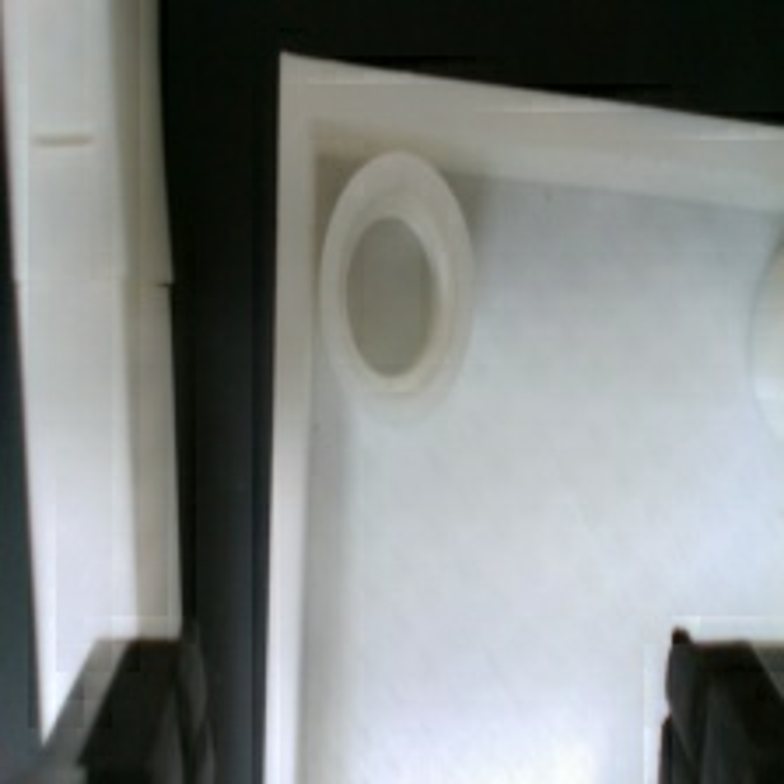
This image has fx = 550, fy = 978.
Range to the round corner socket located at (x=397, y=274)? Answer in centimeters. I'd estimate 13.2 cm.
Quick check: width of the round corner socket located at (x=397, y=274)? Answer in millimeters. It's about 36 mm across.
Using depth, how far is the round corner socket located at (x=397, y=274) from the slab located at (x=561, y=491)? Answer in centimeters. My estimate is 5.1 cm.
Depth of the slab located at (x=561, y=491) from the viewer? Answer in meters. The slab located at (x=561, y=491) sits about 0.139 m away.
